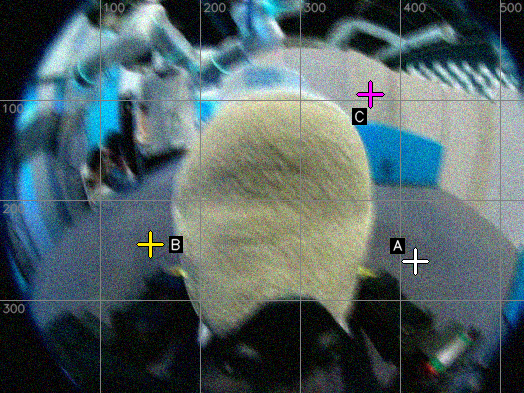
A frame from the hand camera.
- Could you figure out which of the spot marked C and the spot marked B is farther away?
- the spot marked C
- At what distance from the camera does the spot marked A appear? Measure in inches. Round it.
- approx. 5 in
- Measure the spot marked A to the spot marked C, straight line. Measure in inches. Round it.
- approx. 82 in
